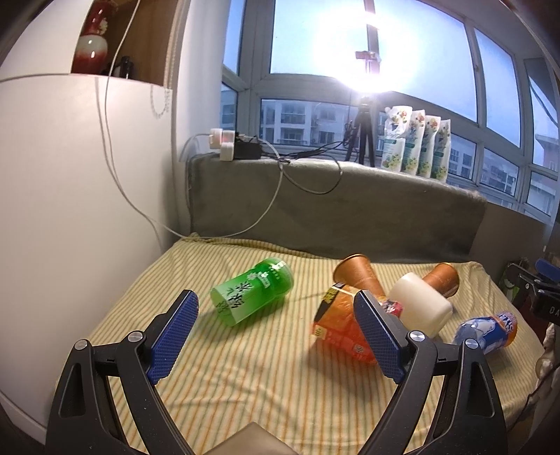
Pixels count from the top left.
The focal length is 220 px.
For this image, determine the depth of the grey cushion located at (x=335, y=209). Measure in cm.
That's 46.6 centimetres.
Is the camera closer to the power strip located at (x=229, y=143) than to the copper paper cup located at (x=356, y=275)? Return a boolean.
False
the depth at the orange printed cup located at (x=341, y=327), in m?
I'd say 0.214 metres.
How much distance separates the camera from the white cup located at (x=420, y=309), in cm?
Around 23.2 centimetres.
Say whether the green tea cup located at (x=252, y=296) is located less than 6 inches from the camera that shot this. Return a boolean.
False
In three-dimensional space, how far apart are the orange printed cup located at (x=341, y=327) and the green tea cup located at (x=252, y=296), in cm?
My estimate is 12.0 centimetres.
